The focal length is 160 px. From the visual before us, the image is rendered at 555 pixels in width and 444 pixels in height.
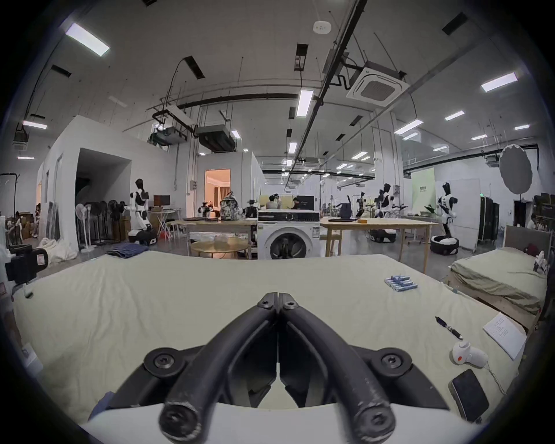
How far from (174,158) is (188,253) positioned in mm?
5533

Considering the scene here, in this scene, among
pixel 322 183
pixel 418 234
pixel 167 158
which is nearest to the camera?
pixel 418 234

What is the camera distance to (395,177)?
5476 mm

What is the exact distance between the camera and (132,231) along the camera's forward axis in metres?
2.920

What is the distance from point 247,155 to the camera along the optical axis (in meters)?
6.330

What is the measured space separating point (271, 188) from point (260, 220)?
7120 millimetres

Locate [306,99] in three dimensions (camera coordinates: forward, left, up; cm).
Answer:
(318.9, -68.8, 291.4)

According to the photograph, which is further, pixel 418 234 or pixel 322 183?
pixel 322 183

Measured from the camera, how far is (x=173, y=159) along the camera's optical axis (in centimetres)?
542.4

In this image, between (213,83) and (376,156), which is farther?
(376,156)

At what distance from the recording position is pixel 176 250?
9.889ft

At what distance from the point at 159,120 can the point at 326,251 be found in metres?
6.049

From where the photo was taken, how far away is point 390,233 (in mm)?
3662

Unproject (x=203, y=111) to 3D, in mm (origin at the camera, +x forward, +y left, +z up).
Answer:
(5346, 3069, 4565)

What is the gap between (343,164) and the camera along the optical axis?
7.939 m

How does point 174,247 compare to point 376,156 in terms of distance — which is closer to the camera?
point 174,247

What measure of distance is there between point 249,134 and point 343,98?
514.8cm

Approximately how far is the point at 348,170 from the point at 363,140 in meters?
1.870

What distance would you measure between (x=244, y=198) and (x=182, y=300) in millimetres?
6193

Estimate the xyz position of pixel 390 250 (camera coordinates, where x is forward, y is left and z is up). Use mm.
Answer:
(3209, -2615, -667)

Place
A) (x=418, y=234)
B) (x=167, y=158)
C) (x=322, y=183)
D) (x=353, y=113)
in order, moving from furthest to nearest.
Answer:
1. (x=322, y=183)
2. (x=353, y=113)
3. (x=167, y=158)
4. (x=418, y=234)

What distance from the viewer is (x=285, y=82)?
3571mm

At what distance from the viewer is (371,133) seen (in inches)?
243.84
